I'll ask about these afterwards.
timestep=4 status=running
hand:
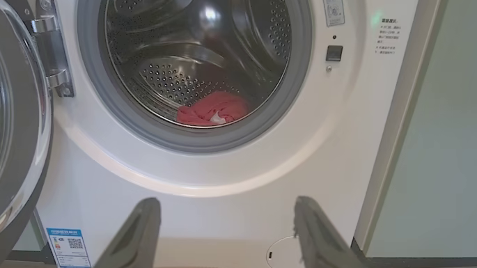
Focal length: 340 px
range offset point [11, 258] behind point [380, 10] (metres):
0.225
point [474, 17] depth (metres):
0.477
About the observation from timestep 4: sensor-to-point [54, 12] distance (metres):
0.475
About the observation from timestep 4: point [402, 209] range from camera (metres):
0.621
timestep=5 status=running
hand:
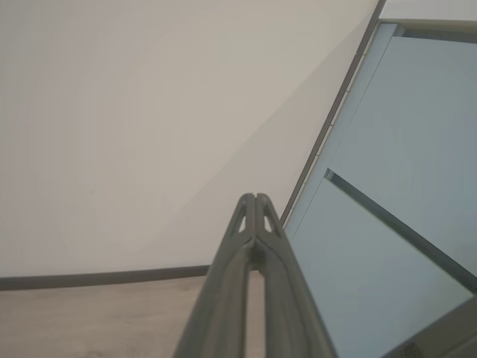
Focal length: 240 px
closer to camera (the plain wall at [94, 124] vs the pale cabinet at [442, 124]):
pale cabinet
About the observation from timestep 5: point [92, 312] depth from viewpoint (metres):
0.690
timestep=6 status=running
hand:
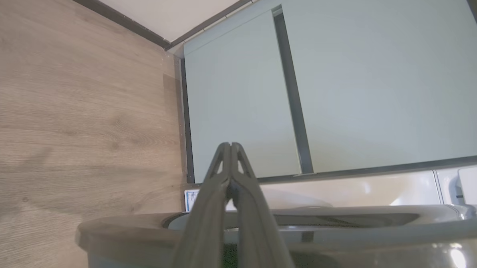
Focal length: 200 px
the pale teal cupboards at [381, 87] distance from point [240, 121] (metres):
0.361
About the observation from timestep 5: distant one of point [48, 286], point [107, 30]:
point [48, 286]
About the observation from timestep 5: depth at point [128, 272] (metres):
0.791
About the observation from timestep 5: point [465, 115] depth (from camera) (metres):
0.395
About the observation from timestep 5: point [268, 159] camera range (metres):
0.711
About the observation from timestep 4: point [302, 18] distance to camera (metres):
0.485
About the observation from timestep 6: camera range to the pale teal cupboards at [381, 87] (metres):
0.425
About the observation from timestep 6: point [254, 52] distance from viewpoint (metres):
0.594
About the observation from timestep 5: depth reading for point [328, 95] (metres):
0.637
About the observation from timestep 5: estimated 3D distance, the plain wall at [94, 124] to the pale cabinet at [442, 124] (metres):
0.719
